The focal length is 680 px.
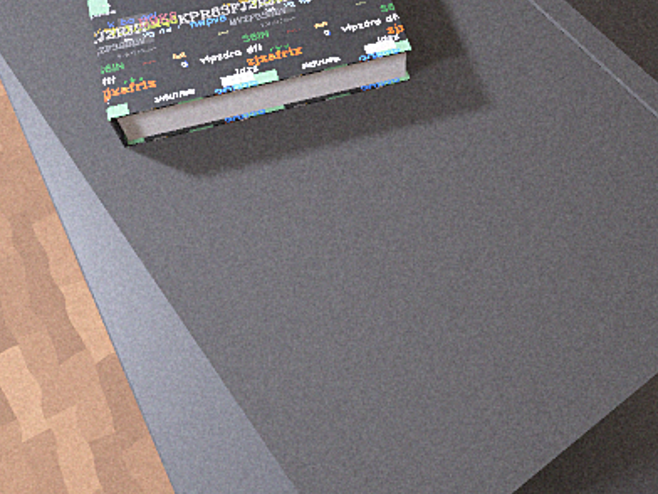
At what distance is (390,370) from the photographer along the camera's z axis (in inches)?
9.32

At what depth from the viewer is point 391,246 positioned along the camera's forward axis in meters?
0.26

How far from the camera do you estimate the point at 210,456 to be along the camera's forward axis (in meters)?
0.46

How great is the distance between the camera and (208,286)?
25.7cm

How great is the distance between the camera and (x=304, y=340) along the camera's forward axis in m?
0.24

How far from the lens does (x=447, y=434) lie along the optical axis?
22.4 centimetres
